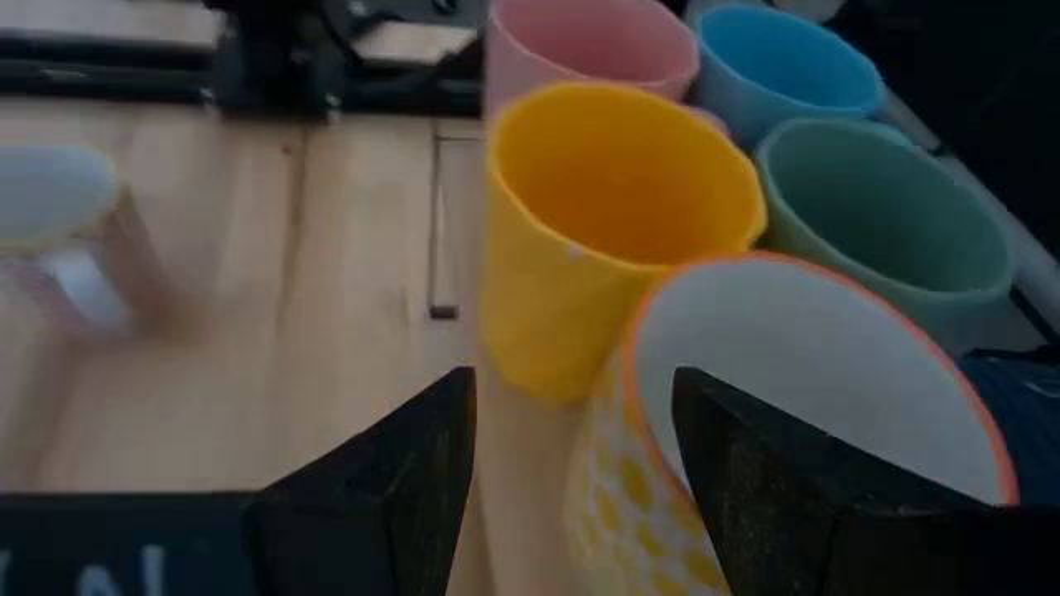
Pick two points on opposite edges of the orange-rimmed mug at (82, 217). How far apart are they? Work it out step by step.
True size: about 11.9 cm
Edges: (82, 148), (82, 336)
Apparent size = 336 - 148 = 188 px
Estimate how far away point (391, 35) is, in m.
0.636
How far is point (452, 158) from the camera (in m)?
0.530
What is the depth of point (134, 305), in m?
0.358
